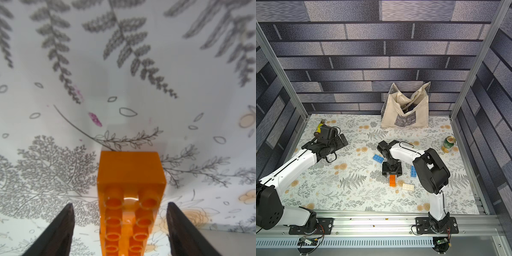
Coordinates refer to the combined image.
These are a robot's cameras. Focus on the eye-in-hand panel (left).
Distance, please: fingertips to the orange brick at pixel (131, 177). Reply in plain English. Estimated at 4 cm.
